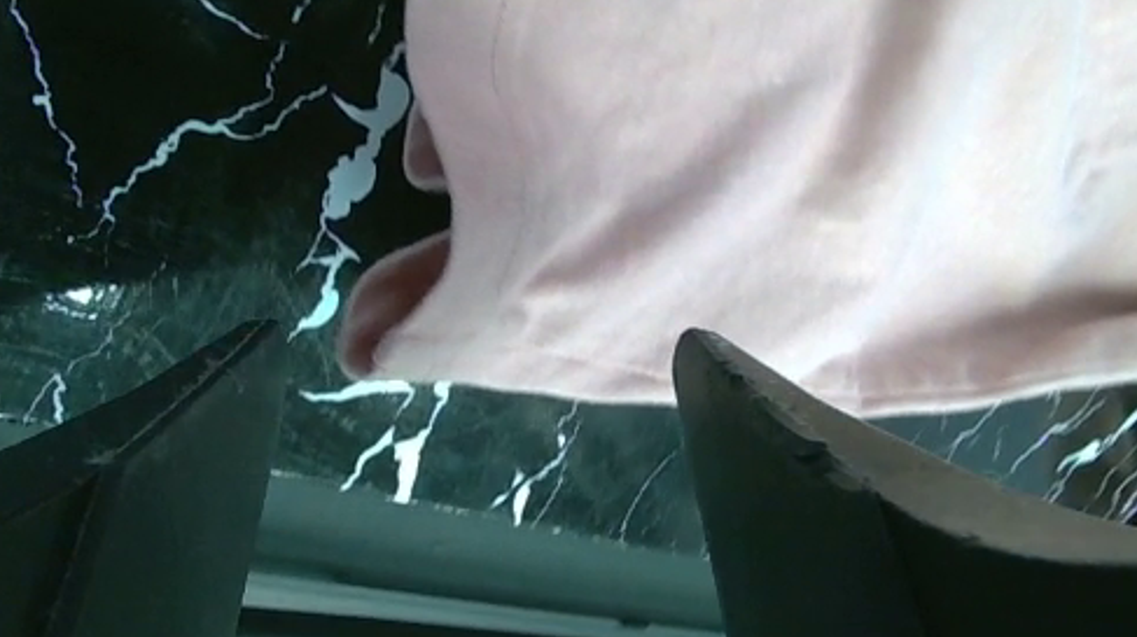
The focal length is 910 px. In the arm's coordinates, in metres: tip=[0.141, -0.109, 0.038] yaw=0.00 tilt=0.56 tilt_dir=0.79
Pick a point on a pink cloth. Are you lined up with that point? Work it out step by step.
Pink cloth: at (822, 15)
Going straight down, the gripper lands at: (427, 286)
Gap right in the image ≈ 0.093 m
Gap up in the image ≈ 0.041 m
Image right, in the arm's axes = (cos(yaw), sin(yaw)) = (cos(0.00), sin(0.00)) = (1.000, 0.000)
Image up, in the arm's axes = (-sin(yaw), cos(yaw)) = (0.000, 1.000)
Move = gap right × image right + gap up × image up = 0.093 × (1.000, 0.000) + 0.041 × (0.000, 1.000) = (0.093, 0.041) m
New position = tip + move = (0.141, -0.109) + (0.093, 0.041) = (0.234, -0.068) m
Length of the move = √(0.093² + 0.041²) = 0.102 m
Lined up (within 0.02 m)? 0.102 ≥ 0.02, so no
